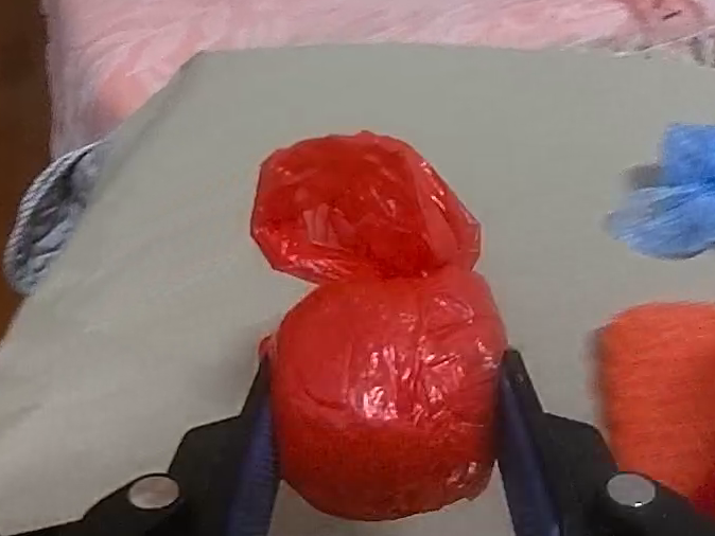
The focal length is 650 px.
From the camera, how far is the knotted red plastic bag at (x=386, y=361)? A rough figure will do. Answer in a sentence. From where the picture was taken, the knotted red plastic bag at (x=386, y=361) is about 10 centimetres away.
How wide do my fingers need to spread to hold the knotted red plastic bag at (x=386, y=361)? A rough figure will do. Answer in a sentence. The span of the knotted red plastic bag at (x=386, y=361) from edge to edge is 4 centimetres.
